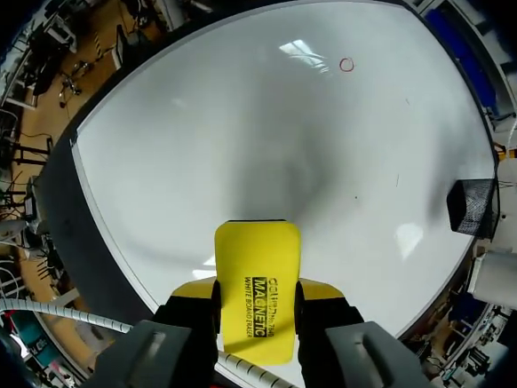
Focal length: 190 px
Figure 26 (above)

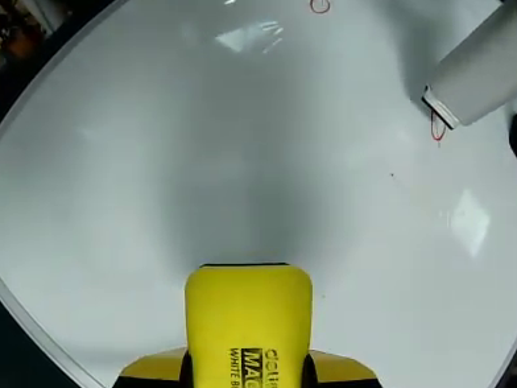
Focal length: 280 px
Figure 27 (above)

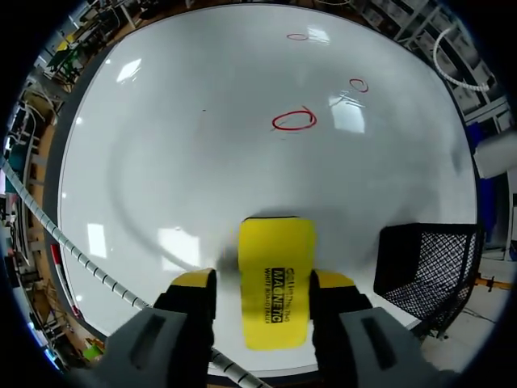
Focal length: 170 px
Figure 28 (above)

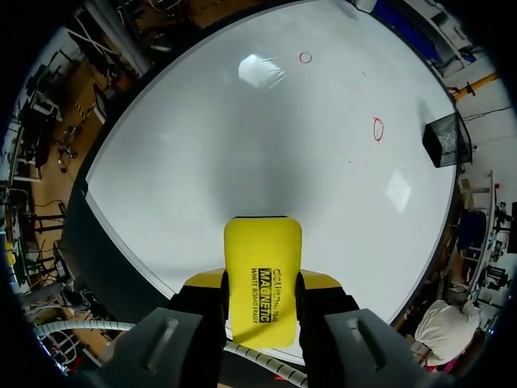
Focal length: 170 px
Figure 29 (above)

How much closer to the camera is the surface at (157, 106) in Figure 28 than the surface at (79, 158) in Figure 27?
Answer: 1.5 inches.
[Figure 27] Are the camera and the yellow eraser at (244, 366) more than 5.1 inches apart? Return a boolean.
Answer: False
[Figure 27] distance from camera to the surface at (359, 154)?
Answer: 7.7 inches.
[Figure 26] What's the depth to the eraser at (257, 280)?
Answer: 3.5 inches.
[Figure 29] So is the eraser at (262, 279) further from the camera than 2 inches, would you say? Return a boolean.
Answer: True
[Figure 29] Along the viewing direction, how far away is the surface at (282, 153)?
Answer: 7.2 inches.
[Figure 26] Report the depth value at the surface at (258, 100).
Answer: 7.1 inches.
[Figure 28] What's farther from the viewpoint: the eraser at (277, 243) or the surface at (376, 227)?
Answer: The surface at (376, 227).
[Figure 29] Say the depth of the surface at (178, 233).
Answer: 6.8 inches.
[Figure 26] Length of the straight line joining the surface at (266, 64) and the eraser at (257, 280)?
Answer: 8.5 inches.
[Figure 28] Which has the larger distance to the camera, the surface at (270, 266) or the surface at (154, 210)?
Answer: The surface at (154, 210).
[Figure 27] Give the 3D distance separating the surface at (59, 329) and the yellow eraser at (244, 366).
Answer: 6.4 inches.
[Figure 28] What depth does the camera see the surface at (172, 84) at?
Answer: 5.4 inches.
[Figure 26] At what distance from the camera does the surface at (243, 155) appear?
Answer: 7.1 inches.
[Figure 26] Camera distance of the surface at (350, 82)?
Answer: 7.2 inches.
